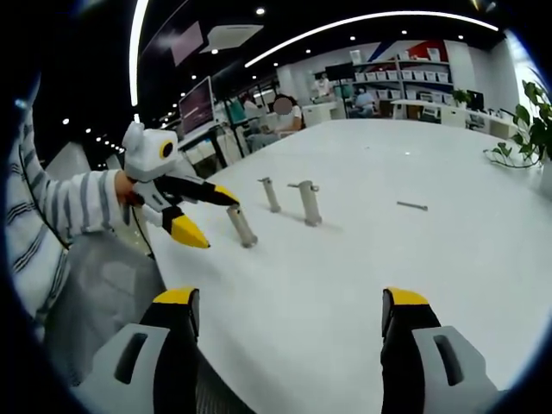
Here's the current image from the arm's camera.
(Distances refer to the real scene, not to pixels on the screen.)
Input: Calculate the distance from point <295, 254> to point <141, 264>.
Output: 28.4 cm
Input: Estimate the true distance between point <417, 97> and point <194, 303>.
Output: 551.7 cm
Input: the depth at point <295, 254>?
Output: 22.8 cm
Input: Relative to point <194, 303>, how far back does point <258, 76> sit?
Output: 453.1 cm
